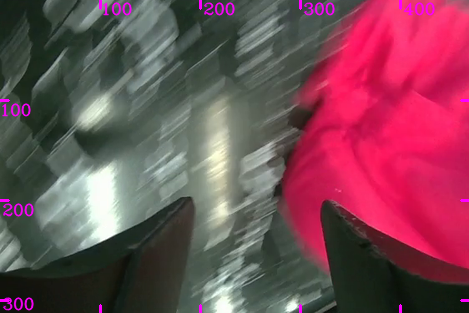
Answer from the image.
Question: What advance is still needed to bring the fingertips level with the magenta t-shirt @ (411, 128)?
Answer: 17.4 cm

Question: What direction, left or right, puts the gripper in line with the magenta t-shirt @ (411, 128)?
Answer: right

